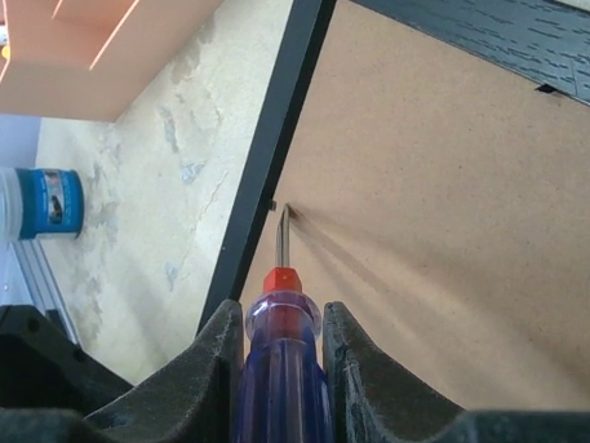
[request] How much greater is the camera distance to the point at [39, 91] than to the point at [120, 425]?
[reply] approximately 298 millimeters
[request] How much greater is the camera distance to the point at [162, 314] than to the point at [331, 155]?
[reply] approximately 160 millimeters
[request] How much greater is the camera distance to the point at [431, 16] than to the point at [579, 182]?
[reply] approximately 29 millimeters
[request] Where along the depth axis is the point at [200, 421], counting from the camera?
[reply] approximately 72 millimeters
